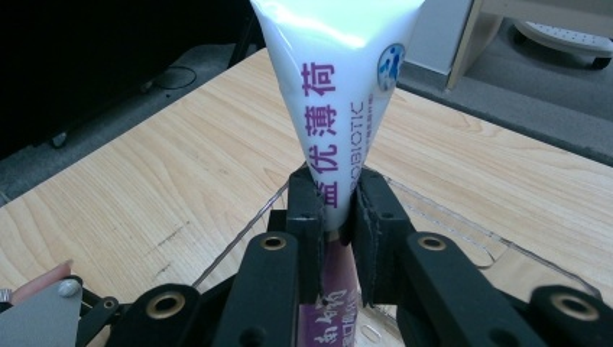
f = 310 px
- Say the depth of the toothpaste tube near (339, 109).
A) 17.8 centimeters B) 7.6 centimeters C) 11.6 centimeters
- B) 7.6 centimeters
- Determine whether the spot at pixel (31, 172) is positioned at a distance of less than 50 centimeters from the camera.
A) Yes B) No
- B) No
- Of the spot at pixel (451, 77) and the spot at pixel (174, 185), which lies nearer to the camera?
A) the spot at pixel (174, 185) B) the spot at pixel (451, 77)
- A) the spot at pixel (174, 185)
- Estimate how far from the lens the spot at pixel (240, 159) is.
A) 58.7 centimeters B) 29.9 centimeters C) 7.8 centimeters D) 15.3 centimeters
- B) 29.9 centimeters
